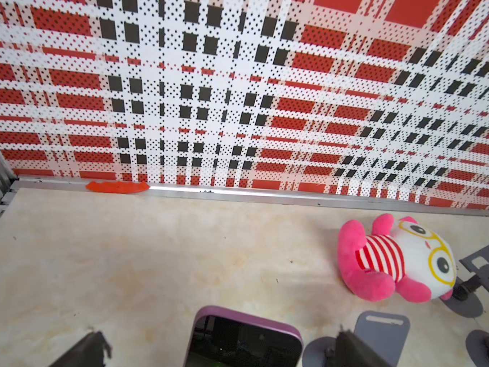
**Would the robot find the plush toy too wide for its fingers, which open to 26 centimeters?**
No

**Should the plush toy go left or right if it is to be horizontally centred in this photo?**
left

